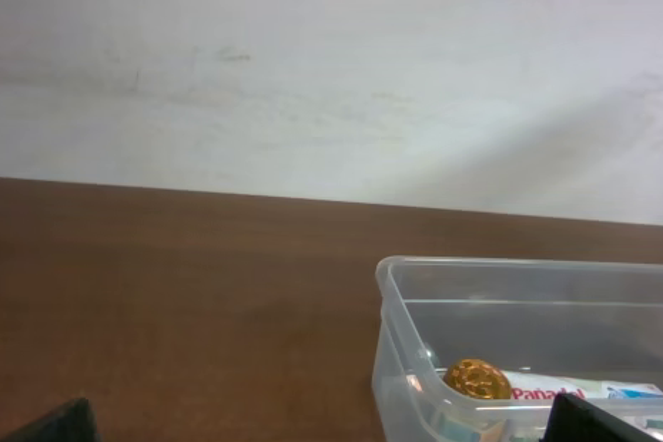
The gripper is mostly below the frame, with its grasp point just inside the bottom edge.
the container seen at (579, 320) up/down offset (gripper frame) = 13.1 centimetres down
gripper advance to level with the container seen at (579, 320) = 23.4 centimetres
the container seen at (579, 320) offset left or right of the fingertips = 19.9 centimetres right
